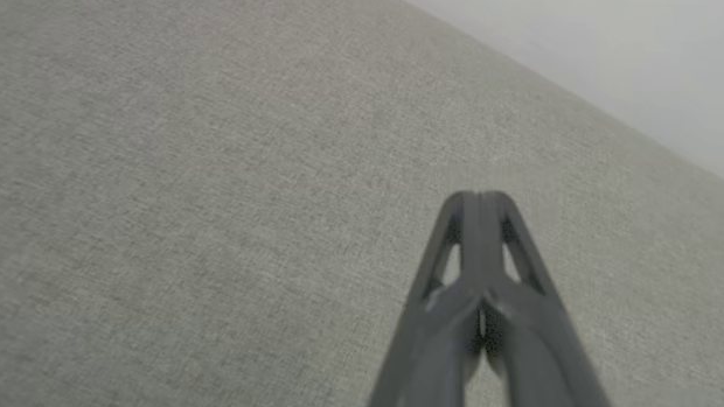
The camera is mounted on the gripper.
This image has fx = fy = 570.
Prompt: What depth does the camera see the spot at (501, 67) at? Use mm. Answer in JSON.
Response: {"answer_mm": 418}

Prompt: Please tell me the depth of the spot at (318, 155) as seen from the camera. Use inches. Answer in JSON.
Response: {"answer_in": 10.9}

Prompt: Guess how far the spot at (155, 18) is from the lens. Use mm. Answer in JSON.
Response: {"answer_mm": 316}

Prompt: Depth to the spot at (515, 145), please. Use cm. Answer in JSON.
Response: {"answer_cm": 33.8}

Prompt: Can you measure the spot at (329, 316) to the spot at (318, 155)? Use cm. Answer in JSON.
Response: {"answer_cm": 8.3}

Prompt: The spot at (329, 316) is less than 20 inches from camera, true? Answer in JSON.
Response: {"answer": true}

